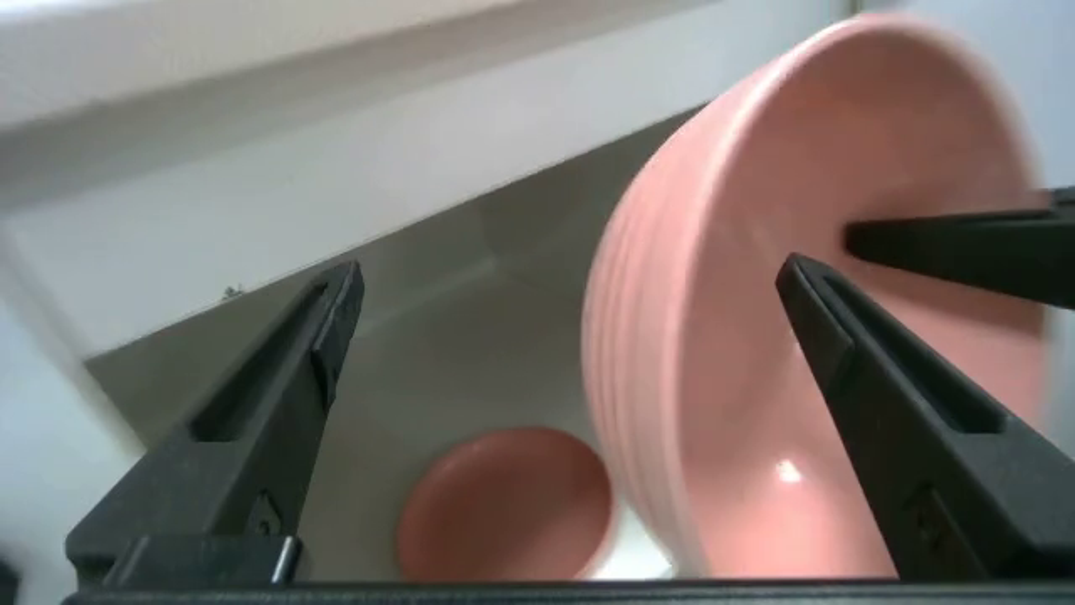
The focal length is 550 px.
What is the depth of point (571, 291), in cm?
68.2
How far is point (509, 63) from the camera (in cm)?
19.1
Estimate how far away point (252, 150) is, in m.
0.154
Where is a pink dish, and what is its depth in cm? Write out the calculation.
Location: (504, 505)
Edges: (403, 506), (611, 502)
Apparent size = √((611 - 403)² + (506 - 502)²) = 208 px
Physical size ≈ 16.4 cm
Distance from the camera = focal length · physical size / apparent size = 550 · 16.4 / 208 = 43.4 cm
